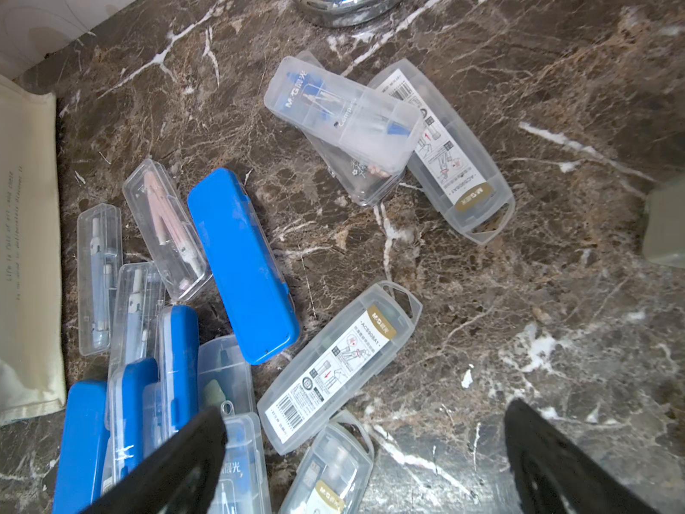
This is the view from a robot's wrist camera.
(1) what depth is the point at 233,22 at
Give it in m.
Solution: ~0.303m
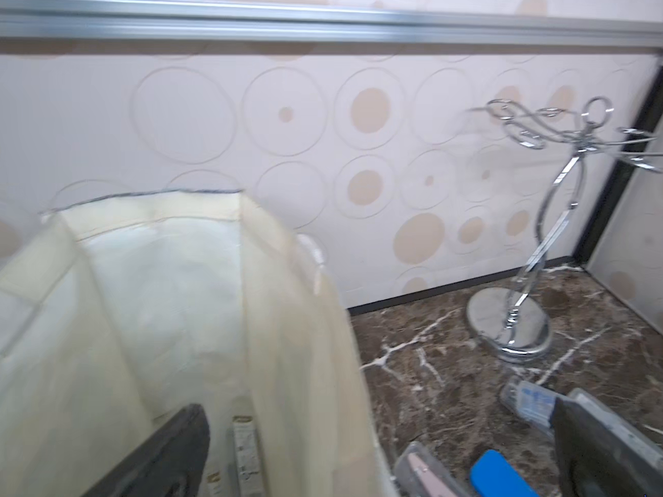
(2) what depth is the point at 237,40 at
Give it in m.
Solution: ~0.374m
